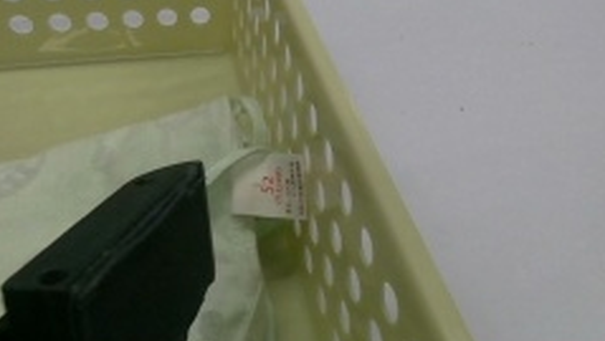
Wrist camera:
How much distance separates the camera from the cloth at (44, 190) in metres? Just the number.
0.190

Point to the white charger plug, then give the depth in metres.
not in this picture

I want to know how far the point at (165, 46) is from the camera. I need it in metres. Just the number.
0.280

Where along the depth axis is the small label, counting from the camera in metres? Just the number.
0.179

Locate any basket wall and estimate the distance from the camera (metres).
(343, 190), 0.140 m

